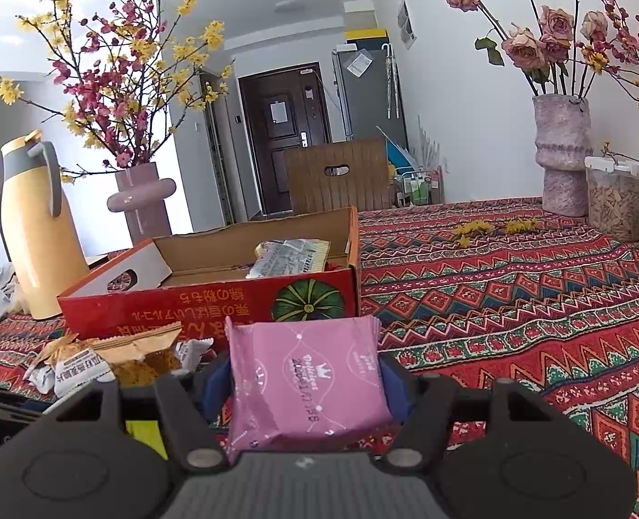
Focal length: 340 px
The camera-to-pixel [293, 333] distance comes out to 136 millimetres.
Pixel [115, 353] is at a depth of 182 millimetres.
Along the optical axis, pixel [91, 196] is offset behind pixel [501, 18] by 1950 millimetres.
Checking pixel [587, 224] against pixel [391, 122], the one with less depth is pixel [587, 224].
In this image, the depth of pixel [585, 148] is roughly 464 millimetres.
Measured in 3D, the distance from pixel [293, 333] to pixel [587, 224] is 610 millimetres.
